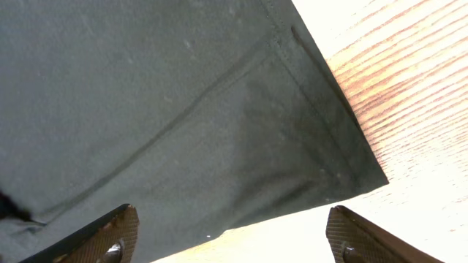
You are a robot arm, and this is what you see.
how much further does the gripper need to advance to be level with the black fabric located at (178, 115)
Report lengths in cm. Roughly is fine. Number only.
13
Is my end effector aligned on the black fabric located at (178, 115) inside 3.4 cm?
no
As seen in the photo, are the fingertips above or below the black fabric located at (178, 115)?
below
